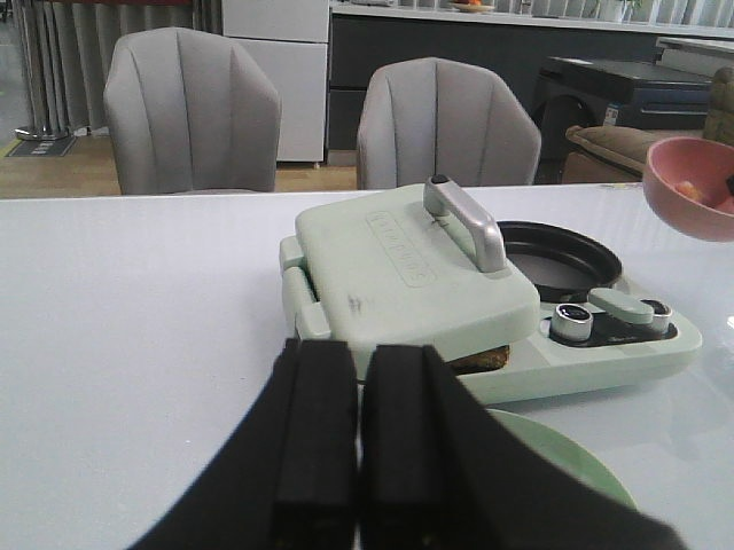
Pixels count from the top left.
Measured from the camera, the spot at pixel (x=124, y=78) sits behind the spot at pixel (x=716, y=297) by 80 cm.
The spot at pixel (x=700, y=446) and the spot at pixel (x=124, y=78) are 153 cm apart.
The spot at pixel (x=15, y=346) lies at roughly 53 cm from the camera.
